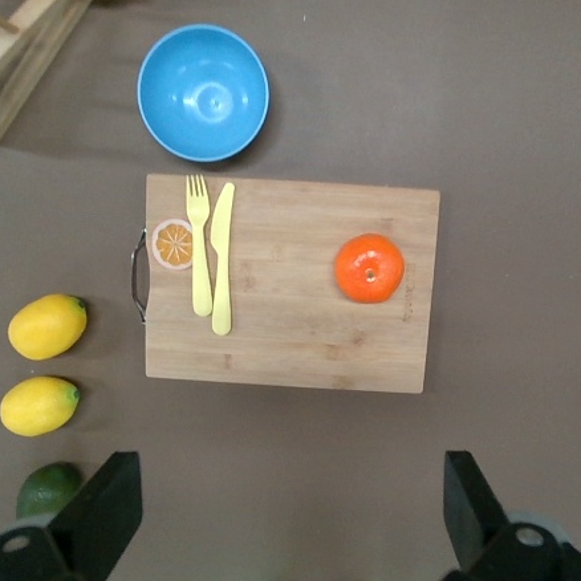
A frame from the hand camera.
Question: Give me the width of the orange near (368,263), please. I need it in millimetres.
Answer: 72mm

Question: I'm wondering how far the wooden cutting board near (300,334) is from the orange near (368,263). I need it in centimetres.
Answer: 13.1cm

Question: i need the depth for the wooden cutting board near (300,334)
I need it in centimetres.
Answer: 59.9cm

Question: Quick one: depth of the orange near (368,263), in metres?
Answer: 0.529m

